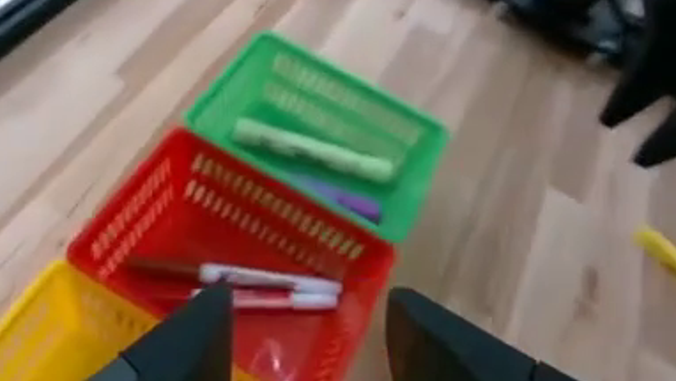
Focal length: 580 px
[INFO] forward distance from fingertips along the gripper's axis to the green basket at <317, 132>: 0.334 m.
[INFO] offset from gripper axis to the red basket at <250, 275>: Left by 0.023 m and down by 0.099 m.
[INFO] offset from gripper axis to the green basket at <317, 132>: Right by 0.025 m and down by 0.033 m.
